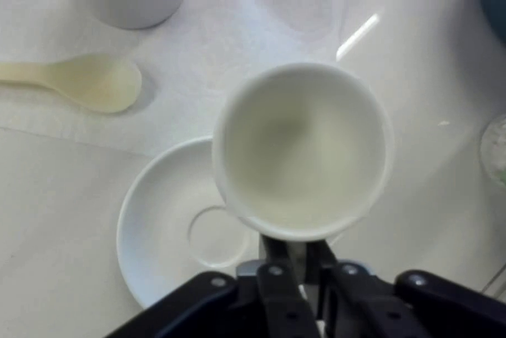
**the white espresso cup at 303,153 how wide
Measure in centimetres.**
About 6.4 centimetres.

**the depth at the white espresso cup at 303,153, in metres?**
About 0.181 metres.

